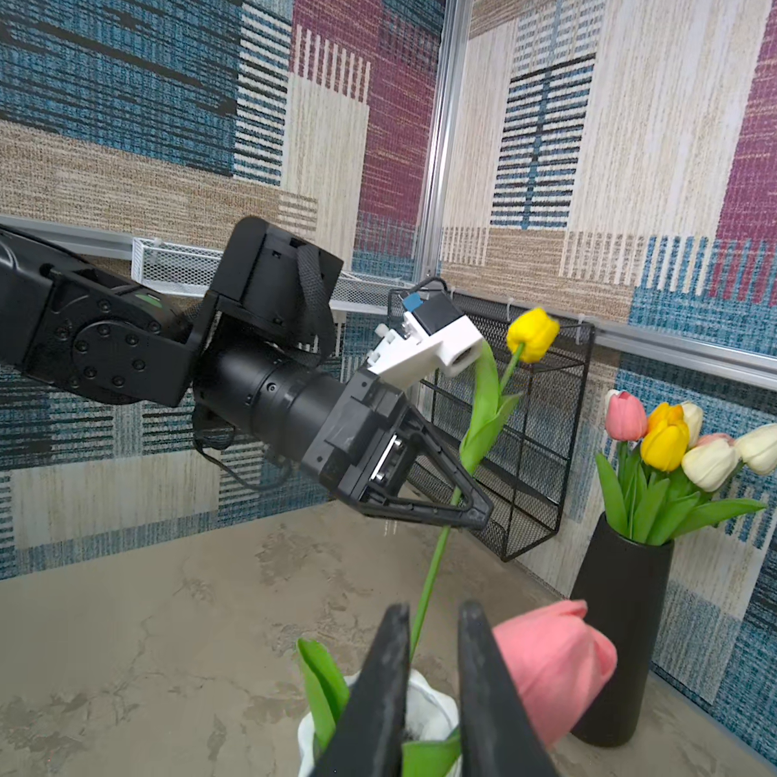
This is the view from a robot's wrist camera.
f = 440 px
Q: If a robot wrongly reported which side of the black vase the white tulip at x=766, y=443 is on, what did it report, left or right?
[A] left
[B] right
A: A
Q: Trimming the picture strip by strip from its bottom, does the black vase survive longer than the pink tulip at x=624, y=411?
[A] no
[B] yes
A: A
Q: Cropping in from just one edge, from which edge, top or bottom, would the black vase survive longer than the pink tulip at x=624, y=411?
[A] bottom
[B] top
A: B
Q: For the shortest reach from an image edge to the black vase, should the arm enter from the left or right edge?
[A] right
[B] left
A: A
